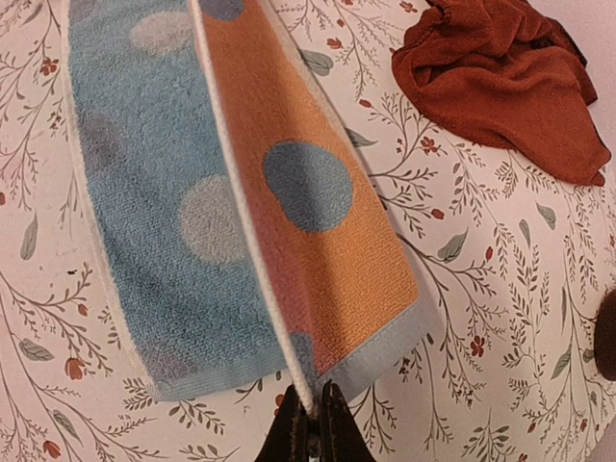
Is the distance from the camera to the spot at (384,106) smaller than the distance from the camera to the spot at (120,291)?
No.
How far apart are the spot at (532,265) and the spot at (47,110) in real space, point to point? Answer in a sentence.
My estimate is 354 mm.
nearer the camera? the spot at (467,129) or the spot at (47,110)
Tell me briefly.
Going with the spot at (47,110).
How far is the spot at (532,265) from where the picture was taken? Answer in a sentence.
I'd say 213 mm.
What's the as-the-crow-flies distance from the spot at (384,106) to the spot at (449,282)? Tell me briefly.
Around 121 mm.
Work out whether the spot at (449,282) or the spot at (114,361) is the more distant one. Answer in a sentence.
The spot at (449,282), it's more distant.
